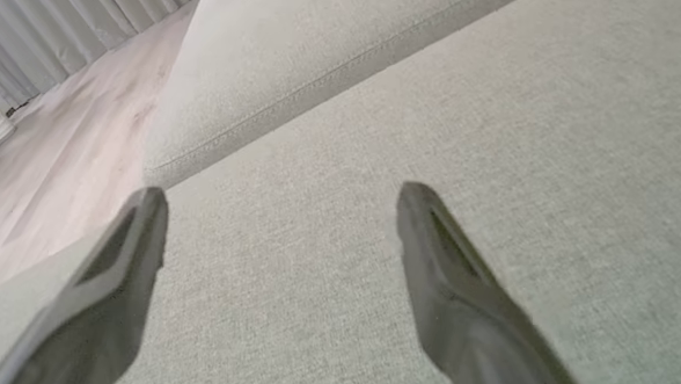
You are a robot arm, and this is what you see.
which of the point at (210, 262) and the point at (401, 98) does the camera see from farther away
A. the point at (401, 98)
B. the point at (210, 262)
A.
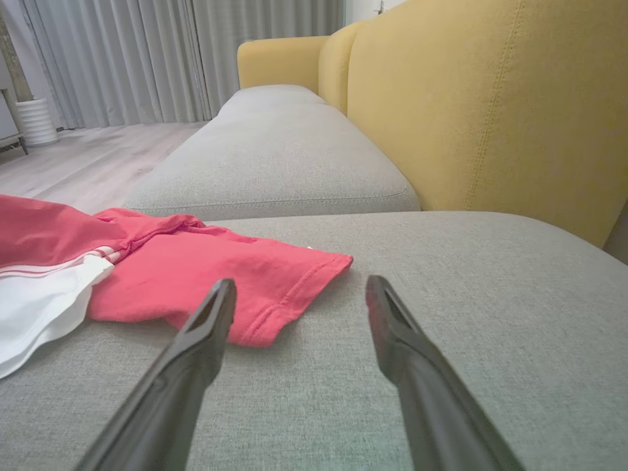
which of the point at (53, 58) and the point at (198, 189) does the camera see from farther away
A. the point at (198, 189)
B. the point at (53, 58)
B.
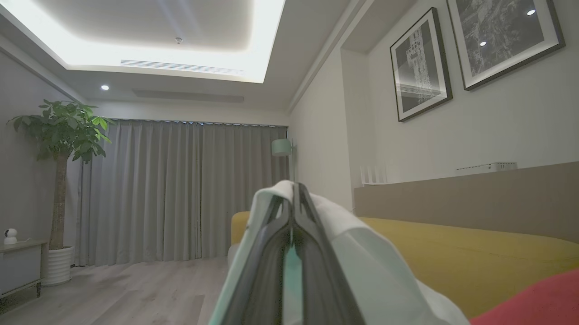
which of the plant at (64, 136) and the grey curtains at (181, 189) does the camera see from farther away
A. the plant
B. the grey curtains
B.
